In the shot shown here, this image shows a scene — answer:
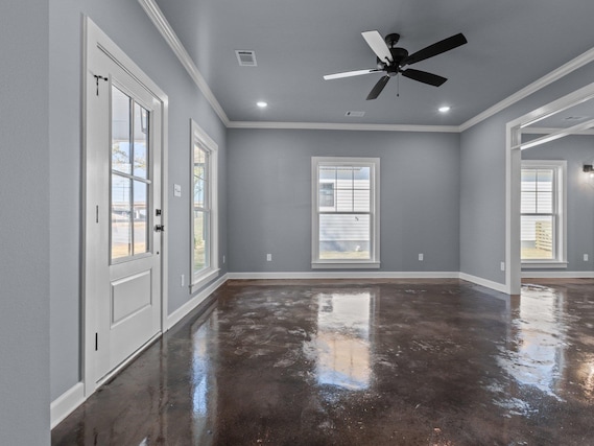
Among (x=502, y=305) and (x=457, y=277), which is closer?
(x=502, y=305)

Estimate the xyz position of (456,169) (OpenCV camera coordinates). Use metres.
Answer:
(3.11, -1.04, 6.22)

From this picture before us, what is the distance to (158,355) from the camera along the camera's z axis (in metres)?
2.69

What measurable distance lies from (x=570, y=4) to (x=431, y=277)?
15.0ft

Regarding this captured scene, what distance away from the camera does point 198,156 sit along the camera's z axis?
15.7 feet

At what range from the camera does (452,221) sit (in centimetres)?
623

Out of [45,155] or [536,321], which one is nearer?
[45,155]

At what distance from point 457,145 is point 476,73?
2.47m

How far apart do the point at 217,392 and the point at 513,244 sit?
4645 millimetres

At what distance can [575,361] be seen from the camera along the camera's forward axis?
95.7 inches

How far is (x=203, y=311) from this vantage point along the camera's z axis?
3.97 meters

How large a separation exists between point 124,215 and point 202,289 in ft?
7.17

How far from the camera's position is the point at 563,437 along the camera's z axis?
1579mm

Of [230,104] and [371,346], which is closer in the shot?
[371,346]

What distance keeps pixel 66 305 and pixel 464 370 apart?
8.61 ft

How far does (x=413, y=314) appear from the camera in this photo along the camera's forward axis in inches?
149

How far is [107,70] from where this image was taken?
2260 mm

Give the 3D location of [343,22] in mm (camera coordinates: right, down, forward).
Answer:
(441, -1864, 3019)

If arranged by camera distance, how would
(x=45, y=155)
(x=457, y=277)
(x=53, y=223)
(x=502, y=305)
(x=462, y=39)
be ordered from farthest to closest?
(x=457, y=277)
(x=502, y=305)
(x=462, y=39)
(x=53, y=223)
(x=45, y=155)

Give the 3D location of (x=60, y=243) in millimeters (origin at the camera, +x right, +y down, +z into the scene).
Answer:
(-1282, 113, 1826)

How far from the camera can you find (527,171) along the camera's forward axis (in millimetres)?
6250

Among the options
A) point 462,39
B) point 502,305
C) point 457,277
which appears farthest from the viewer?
point 457,277

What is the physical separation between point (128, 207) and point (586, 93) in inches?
189
